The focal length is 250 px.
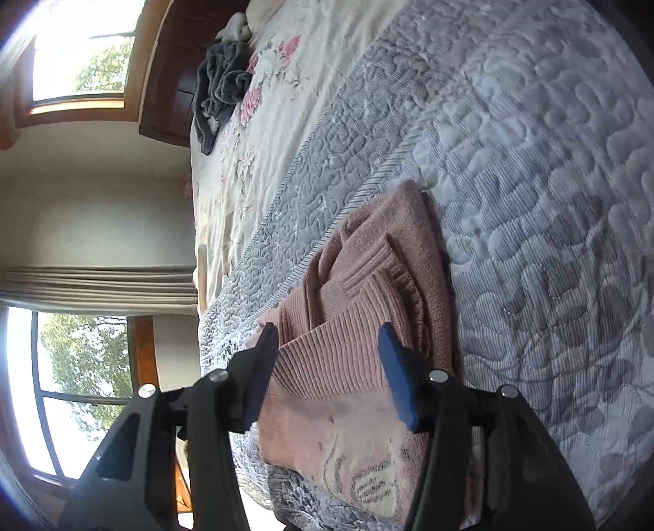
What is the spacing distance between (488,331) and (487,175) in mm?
97

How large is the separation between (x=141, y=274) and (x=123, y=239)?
1.427 feet

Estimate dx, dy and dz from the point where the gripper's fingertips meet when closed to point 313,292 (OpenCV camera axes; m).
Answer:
(-0.017, -0.009, 0.160)

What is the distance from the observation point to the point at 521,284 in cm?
11.0

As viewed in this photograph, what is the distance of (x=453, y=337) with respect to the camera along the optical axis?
14.9 cm

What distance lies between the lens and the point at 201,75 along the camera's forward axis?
81.1 centimetres

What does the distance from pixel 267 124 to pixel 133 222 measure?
175.3 centimetres

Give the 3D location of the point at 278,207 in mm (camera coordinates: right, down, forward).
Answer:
(-92, -113, 456)

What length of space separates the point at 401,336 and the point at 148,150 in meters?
2.281

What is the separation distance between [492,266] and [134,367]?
1.908 m

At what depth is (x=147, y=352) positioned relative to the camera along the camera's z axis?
51.91 inches

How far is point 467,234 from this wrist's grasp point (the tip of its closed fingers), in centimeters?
10.7

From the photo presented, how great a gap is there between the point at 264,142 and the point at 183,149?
64.72 inches

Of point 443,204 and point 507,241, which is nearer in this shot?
point 507,241

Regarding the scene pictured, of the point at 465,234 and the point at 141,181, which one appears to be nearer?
the point at 465,234

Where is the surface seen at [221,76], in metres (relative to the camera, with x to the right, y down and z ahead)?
(-0.427, -0.771, 0.720)

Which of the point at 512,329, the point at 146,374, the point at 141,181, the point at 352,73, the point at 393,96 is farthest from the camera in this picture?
the point at 141,181

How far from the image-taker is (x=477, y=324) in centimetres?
13.5

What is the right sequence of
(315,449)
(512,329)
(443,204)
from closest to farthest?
(512,329)
(443,204)
(315,449)

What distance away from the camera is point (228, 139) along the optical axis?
77.2cm

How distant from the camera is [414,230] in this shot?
16.9cm

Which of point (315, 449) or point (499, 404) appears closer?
point (499, 404)

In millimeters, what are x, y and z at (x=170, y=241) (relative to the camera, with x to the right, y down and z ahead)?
(-1241, -213, 1695)

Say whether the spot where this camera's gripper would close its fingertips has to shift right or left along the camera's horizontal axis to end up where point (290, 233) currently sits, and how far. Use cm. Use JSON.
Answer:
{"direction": "left", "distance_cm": 6.4}

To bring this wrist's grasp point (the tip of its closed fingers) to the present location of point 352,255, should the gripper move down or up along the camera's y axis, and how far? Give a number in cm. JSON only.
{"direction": "up", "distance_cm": 4.8}

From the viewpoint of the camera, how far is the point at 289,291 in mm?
429

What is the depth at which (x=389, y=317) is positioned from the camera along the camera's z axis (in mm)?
170
